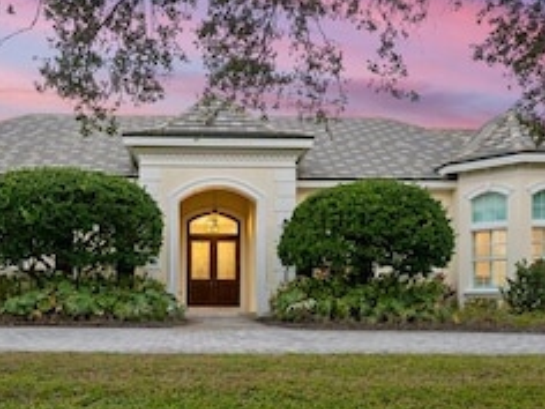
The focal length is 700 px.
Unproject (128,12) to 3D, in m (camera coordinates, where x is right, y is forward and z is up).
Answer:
(-1.25, 6.15, 1.59)

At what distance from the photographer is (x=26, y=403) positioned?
6139mm

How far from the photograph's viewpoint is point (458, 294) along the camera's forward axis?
1934cm

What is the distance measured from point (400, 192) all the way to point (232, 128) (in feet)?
15.6

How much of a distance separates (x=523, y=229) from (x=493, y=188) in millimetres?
1311

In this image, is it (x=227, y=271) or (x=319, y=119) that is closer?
(x=319, y=119)

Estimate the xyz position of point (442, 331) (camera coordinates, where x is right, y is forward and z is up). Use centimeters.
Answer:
(307, 1306, -238)

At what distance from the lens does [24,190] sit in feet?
43.0

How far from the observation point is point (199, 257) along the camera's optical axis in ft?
64.7

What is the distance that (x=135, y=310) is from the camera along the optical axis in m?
13.3

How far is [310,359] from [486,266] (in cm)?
1175

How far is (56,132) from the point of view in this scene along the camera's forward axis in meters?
21.4

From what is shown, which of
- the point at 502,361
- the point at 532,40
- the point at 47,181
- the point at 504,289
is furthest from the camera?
the point at 504,289

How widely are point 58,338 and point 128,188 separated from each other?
436 centimetres

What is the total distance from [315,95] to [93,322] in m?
7.73

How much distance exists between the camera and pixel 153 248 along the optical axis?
14363 mm

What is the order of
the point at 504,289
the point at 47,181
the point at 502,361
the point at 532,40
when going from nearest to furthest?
the point at 532,40
the point at 502,361
the point at 47,181
the point at 504,289

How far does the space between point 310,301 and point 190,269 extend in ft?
19.4

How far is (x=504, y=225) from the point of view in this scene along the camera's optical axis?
18.7 m

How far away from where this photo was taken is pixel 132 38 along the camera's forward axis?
6.21 m

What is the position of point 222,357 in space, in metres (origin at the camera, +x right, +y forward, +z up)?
(-0.63, 8.47, -1.90)

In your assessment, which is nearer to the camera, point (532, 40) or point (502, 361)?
point (532, 40)

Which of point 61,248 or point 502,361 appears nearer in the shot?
point 502,361
